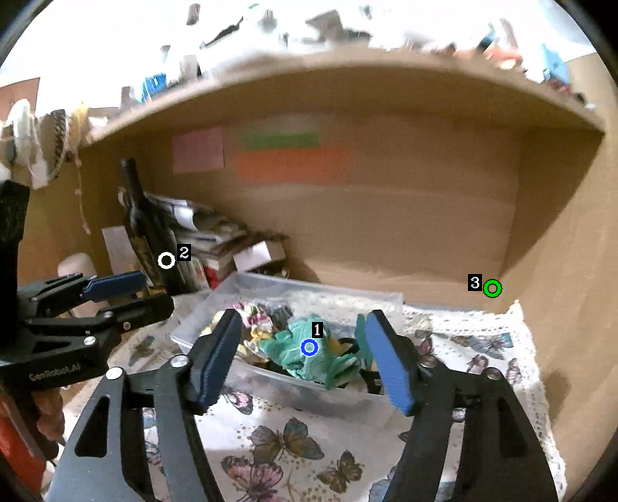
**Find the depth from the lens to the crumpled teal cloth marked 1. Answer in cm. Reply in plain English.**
The range from the camera to the crumpled teal cloth marked 1 is 22.4 cm.

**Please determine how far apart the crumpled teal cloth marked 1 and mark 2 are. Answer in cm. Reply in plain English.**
Taking depth into account, the crumpled teal cloth marked 1 and mark 2 are 29.4 cm apart.

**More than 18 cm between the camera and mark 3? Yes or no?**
yes

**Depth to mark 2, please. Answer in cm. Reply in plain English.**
Seen from the camera, mark 2 lies at a depth of 36.7 cm.

